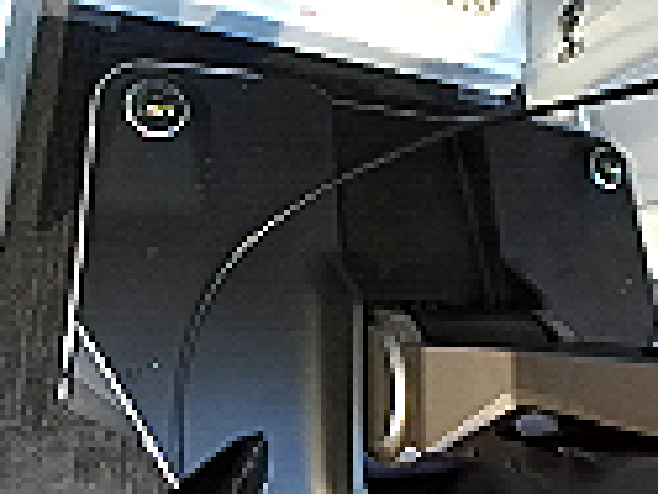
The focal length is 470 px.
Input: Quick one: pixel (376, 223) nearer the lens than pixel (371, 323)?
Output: nope
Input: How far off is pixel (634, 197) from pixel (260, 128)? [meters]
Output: approx. 0.494 meters
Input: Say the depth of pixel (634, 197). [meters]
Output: approx. 0.618 meters
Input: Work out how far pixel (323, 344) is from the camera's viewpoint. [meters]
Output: approx. 0.414 meters
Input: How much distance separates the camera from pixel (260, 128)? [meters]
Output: approx. 0.461 meters
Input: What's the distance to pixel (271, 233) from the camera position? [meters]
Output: approx. 0.433 meters
